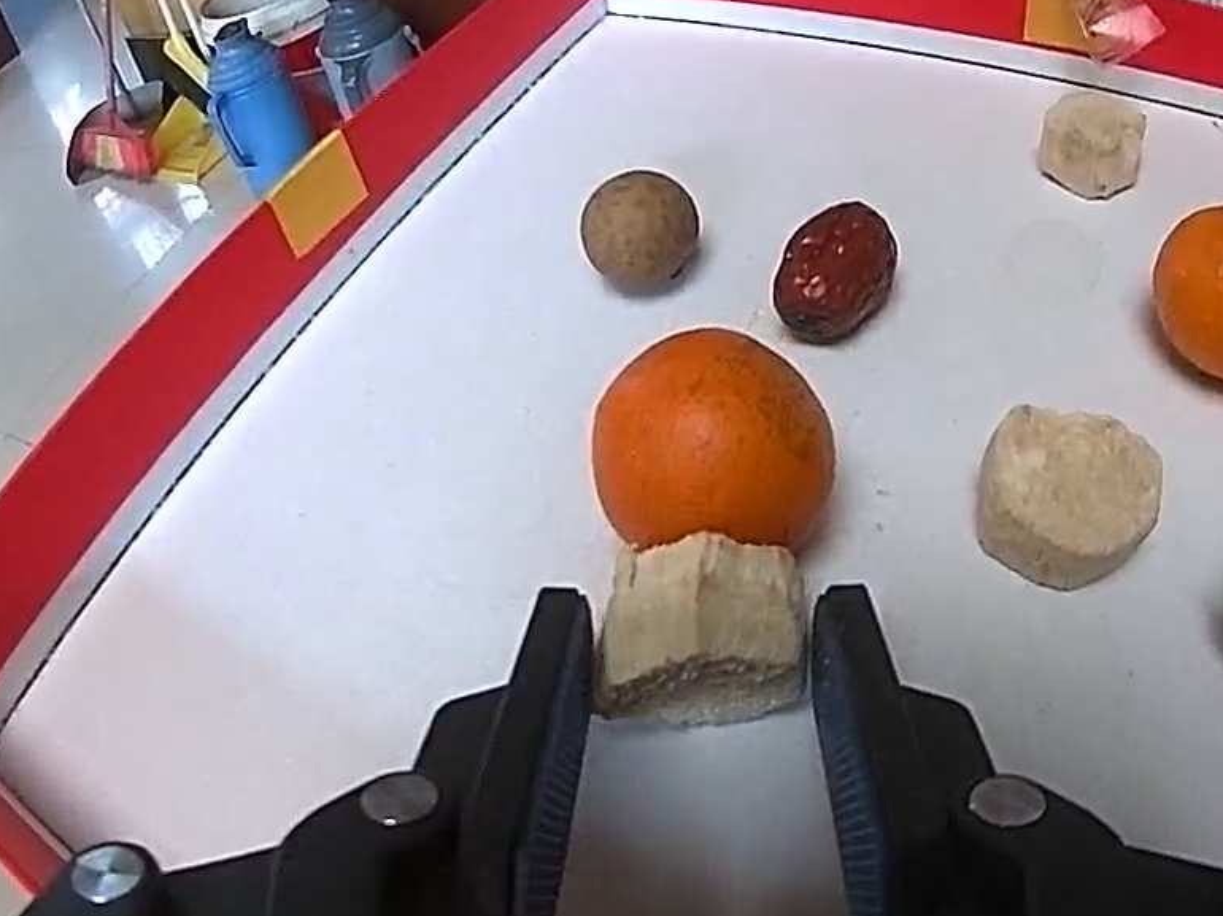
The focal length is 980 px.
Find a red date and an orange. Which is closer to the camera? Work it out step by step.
Red date: at (842, 262), depth ≈ 16.7 cm
Orange: at (709, 434), depth ≈ 12.2 cm
Comparison: 12.2 < 16.7
Closer to the camera: orange
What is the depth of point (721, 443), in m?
0.12
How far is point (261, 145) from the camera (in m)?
1.49
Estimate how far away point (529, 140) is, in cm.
23.4
